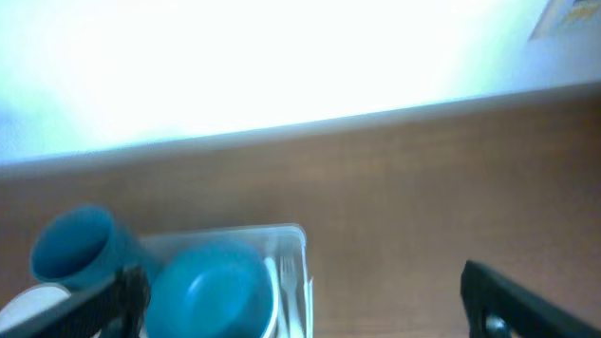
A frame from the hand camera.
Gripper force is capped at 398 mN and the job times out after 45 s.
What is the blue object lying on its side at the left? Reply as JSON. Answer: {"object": "cup"}
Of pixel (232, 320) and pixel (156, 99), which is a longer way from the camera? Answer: pixel (156, 99)
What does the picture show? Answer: A blurry wrist-camera view of a brown wooden surface with blue dishes and utensils in a light-colored rack or tray at the lower left, a bright pale area behind, and dark gripper fingers at the bottom edges.
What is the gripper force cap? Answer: 398 mN
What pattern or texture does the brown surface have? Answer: Faint wood grain
